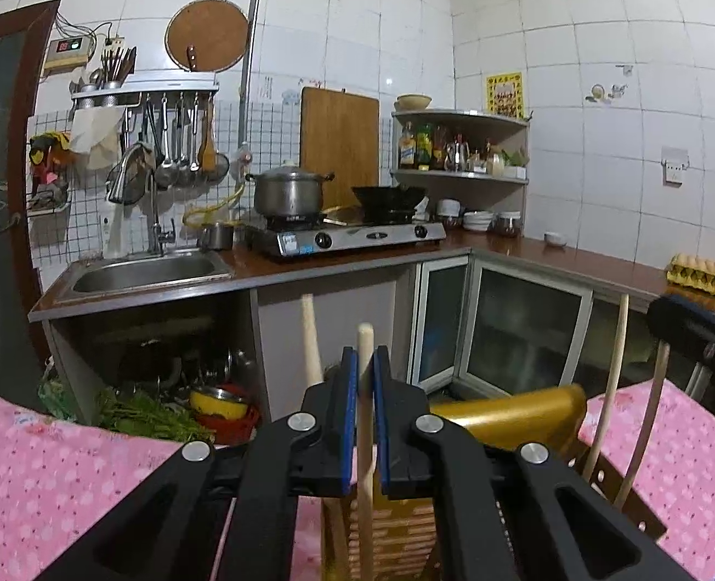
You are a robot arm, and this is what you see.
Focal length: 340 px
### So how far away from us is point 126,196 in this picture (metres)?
0.987m.

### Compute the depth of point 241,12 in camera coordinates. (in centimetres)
102.0cm.

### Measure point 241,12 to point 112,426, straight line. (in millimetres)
1638mm.

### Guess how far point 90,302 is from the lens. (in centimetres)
61.6cm.

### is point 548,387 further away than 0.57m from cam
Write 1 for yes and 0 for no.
1

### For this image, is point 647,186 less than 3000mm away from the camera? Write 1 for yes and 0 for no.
1

